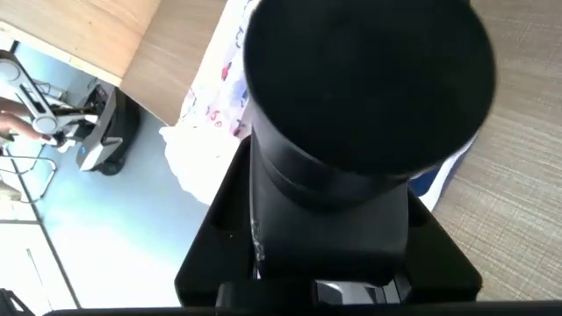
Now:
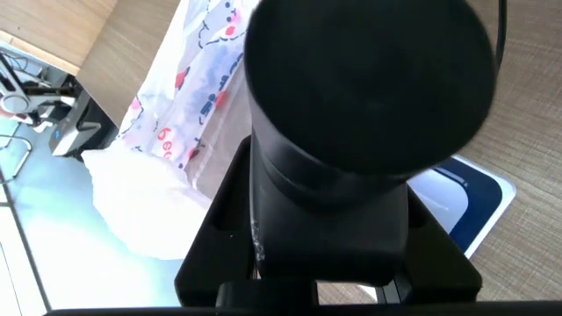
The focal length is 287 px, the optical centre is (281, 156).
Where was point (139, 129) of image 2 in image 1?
[194, 114]
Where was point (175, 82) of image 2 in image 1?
[221, 75]
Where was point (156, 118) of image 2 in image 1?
[207, 104]
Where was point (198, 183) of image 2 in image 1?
hidden
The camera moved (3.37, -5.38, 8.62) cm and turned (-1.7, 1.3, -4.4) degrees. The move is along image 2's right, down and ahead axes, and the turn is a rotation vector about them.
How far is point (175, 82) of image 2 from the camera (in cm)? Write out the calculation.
In image 1: (221, 75)
Lens distortion: small
With the camera's turn undone = (221, 75) rotated by (1.7, -1.3, 4.4) degrees = (220, 61)
Parallax in x = 220 - 175 = 45 px
Pixels from centre = 220 - 281 = -61 px
Depth = (focal length × move right - pixels from centre × move ahead) / parallax = (287 × 3.37 - (-61) × 8.62) / 45 = (967.19 - (-525.82)) / 45 = 1493.01 / 45 = 33.2 cm
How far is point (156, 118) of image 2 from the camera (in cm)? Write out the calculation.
In image 1: (207, 104)
Lens distortion: small
With the camera's turn undone = (207, 104) rotated by (1.7, -1.3, 4.4) degrees = (204, 89)
Parallax in x = 204 - 156 = 48 px
Pixels from centre = 204 - 281 = -77 px
Depth = (focal length × move right - pixels from centre × move ahead) / parallax = (287 × 3.37 - (-77) × 8.62) / 48 = (967.19 - (-663.74)) / 48 = 1630.93 / 48 = 34.0 cm
